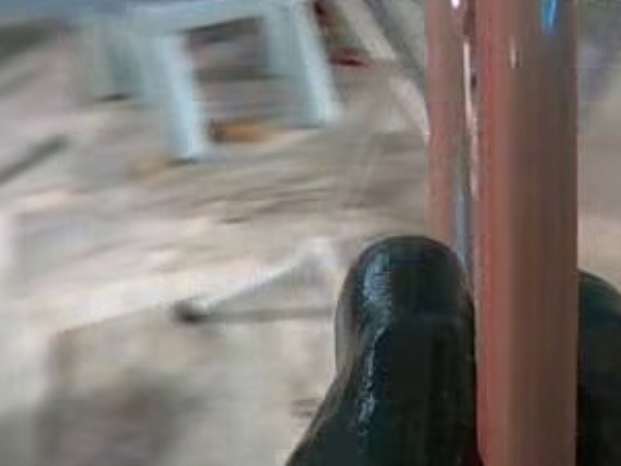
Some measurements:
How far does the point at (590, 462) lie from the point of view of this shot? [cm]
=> 5.8
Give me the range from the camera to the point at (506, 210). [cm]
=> 5.5
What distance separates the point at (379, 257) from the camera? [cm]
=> 9.0
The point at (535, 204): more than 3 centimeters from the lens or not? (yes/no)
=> Yes.
